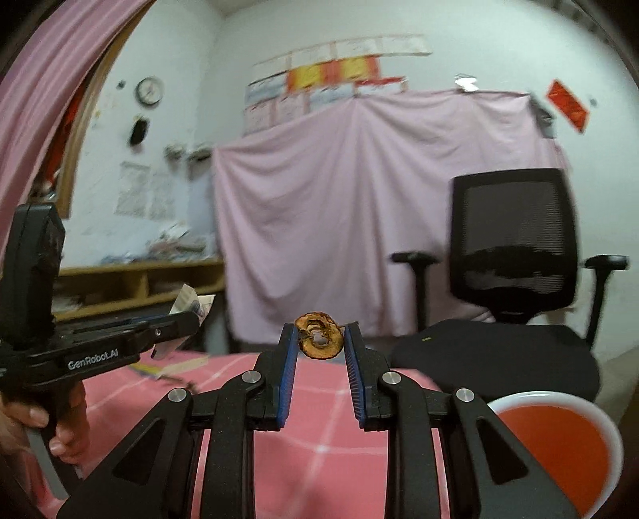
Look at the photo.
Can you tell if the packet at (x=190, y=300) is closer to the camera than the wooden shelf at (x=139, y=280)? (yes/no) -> yes
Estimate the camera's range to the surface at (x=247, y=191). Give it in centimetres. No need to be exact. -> 120 cm
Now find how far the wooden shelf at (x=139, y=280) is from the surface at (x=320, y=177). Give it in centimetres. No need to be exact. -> 90 cm
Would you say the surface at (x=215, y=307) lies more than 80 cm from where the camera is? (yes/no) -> yes
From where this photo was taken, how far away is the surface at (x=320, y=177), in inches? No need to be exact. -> 43 in
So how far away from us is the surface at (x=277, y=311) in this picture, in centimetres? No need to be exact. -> 117 cm
